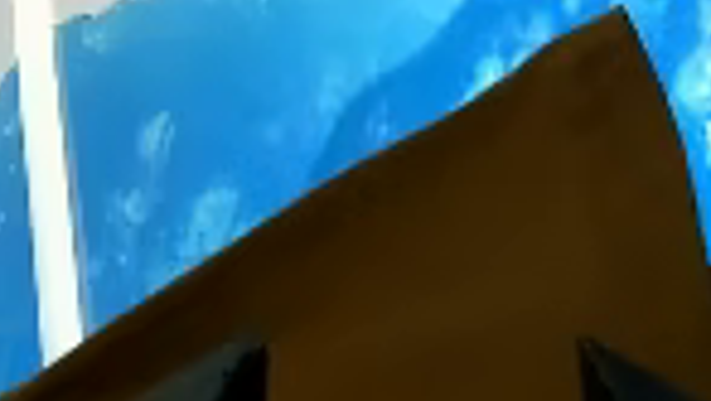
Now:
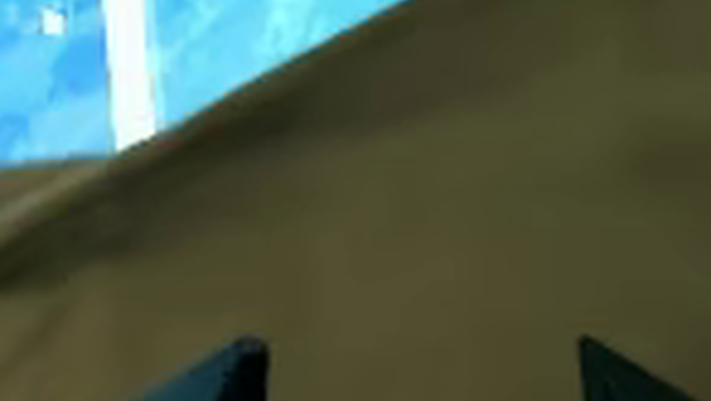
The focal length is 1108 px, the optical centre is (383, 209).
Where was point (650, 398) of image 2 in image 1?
on the gripper
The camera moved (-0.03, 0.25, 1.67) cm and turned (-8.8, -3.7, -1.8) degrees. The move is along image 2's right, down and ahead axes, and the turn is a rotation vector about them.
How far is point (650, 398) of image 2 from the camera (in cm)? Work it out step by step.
In image 1: it moves with the camera, so can't triangulate
Depth: about 14.1 cm
